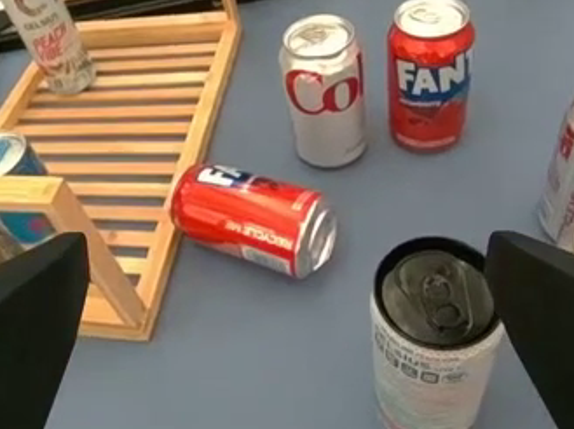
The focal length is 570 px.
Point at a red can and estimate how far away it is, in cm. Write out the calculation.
Position in the image: (433, 30)
Edges: (388, 73), (470, 73)
Span in pixels = 470 - 388 = 82 px
Real span ≈ 6.0 cm
Distance from the camera = focal length * real span / span in pixels = 570 * 6.0 / 82 = 41.7 cm
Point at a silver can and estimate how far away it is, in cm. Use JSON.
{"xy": [321, 51], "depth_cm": 41.9}
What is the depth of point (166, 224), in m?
0.444
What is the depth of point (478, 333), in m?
0.226
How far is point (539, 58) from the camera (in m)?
0.541
